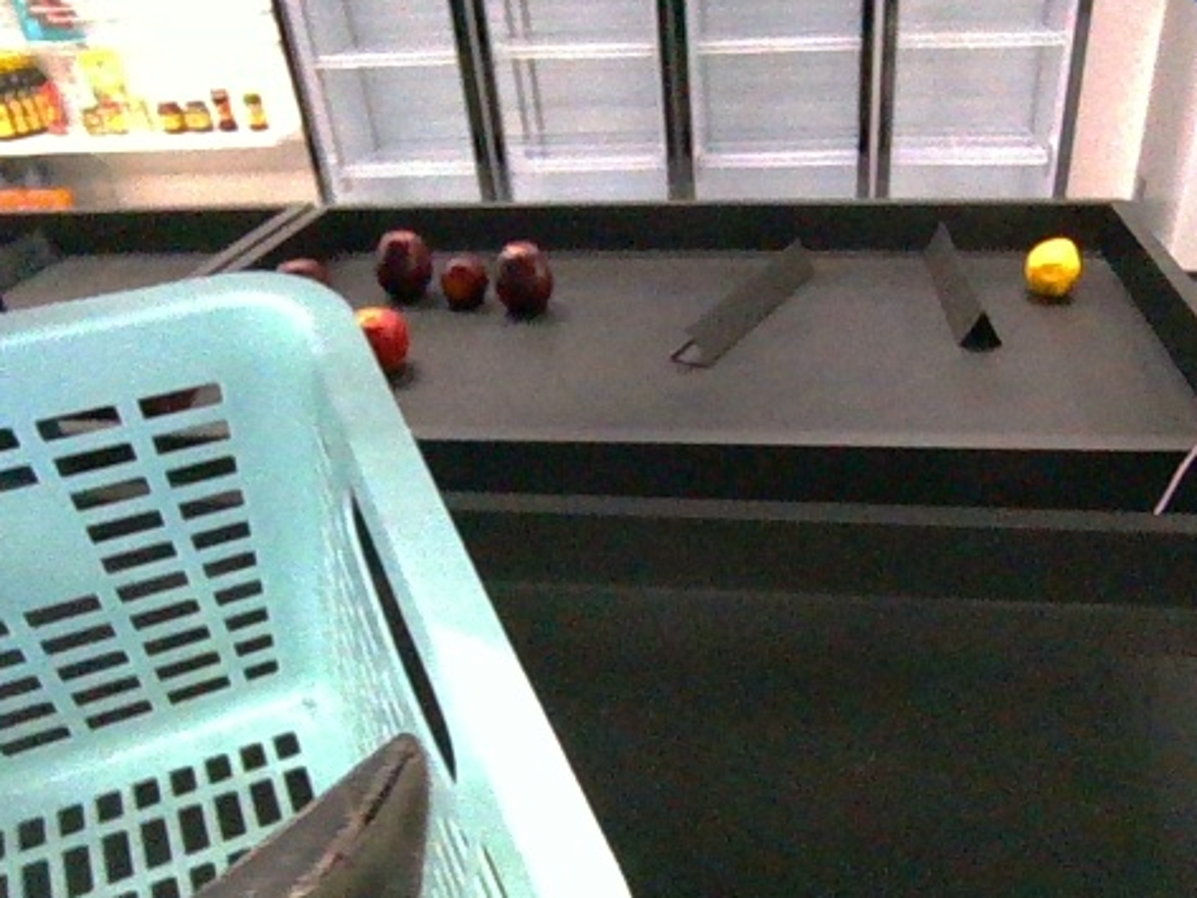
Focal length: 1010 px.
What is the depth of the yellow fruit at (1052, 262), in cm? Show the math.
True size: about 8.6 cm
Edges: (1052, 237), (1052, 303)
Size in pixels = 303 - 237 = 66 px
Depth = focal length * true size / size in pixels = 1010 * 8.6 / 66 = 131.6 cm
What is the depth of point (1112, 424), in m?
1.03
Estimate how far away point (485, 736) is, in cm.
22.9
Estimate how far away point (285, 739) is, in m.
0.43
